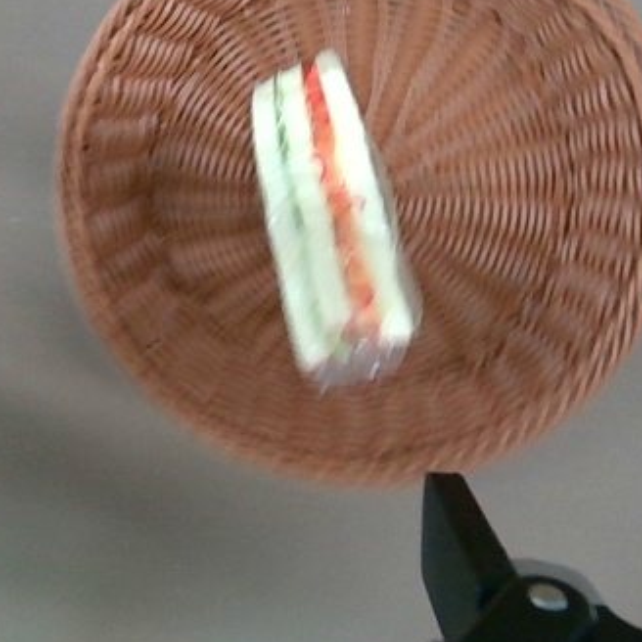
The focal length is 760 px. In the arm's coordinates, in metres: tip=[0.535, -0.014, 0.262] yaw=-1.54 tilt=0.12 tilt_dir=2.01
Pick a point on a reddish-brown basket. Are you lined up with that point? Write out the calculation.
Reddish-brown basket: pixel (511, 83)
Where the gripper would land: (290, 231)
Gap right in the image ≈ 0.111 m
Gap up in the image ≈ 0.080 m
Image right, in the arm's axes = (cos(yaw), sin(yaw)) = (cos(-1.54), sin(-1.54)) = (0.031, -1.000)
Image up, in the arm's axes = (-sin(yaw), cos(yaw)) = (1.000, 0.031)
Move = gap right * image right + gap up * image up = 0.111 * (0.031, -1.000) + 0.080 * (1.000, 0.031) = (0.083, -0.109) m
Target = tip + move = (0.535, -0.014) + (0.083, -0.109) = (0.618, -0.123) m
Distance to move = sqrt(0.083^2 + (-0.109)^2) = 0.137 m
Lined up (within 0.02 m)? 0.137 >= 0.02, so no
